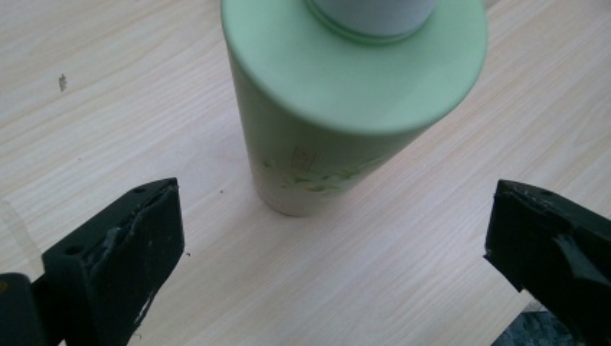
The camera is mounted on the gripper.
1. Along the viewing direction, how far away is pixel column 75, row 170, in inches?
It's about 9.7 in away.
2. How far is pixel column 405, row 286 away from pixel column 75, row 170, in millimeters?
Around 279 mm, point to point.
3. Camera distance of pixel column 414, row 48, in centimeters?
Depth: 8.5 cm.
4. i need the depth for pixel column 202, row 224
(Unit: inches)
It's about 9.7 in away.
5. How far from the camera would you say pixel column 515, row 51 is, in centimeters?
It's 32.1 cm away.
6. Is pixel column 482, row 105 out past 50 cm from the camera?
no
